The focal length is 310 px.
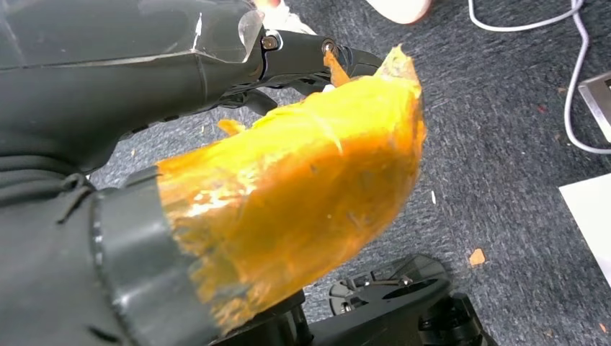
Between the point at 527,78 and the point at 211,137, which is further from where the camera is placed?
the point at 211,137

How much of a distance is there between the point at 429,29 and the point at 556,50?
0.808 feet

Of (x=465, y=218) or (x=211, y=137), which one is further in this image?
(x=211, y=137)

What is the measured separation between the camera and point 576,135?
22.03 inches

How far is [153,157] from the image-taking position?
1.028m

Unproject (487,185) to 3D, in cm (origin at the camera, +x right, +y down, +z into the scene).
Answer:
(35.8, 2.0, 61.3)

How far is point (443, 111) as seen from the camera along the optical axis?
2.185 ft

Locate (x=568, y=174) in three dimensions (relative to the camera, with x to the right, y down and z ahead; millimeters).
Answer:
(476, -2, 559)

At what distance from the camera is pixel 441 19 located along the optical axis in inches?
27.26

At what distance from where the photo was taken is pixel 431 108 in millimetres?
677

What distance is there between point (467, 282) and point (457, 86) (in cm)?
40.5

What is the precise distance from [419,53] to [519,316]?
0.571m

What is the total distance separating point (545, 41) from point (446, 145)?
268 millimetres

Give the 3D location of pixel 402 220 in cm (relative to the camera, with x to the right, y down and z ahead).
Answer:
(20.7, 9.8, 67.3)

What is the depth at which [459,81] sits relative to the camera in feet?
2.163

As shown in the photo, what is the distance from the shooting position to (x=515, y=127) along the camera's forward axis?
60.3cm

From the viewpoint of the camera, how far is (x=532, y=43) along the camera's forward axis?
609 millimetres

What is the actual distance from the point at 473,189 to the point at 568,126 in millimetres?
198

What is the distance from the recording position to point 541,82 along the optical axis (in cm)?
59.4

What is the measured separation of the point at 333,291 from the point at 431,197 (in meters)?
0.304

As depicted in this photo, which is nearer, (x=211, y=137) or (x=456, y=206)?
(x=456, y=206)
